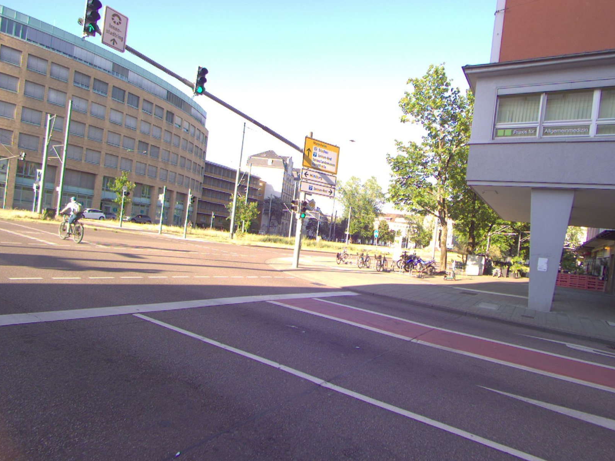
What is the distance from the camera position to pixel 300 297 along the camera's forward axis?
9.83 m

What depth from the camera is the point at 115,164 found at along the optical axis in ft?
213

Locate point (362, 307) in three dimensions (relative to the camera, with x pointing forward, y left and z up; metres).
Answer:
(9.56, -1.41, -1.91)

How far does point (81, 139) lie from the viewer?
60.3m

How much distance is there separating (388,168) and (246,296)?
2125 centimetres

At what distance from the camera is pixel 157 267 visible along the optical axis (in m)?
11.8

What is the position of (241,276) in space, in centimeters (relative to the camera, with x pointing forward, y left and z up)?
(1268, 217, -146)

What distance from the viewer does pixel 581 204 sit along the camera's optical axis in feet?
47.5

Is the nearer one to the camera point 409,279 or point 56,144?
point 409,279

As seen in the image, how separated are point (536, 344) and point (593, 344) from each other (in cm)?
209

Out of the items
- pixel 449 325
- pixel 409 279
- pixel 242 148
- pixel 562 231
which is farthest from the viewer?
pixel 242 148

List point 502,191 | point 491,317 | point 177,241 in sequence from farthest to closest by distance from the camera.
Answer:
point 177,241 → point 502,191 → point 491,317

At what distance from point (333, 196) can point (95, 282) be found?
1231 centimetres

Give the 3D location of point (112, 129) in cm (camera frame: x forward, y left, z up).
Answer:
(6395, 3147, 1577)

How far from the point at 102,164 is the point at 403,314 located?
65107 millimetres

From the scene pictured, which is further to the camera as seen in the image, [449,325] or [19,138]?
[19,138]

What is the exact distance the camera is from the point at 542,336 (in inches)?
354

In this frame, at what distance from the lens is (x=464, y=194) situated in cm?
3409

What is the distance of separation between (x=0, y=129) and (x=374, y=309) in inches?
2477

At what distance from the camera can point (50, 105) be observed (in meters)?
57.0

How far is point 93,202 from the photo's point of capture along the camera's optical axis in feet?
206

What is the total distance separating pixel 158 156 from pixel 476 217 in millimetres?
58422

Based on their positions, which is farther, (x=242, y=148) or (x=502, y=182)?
(x=242, y=148)
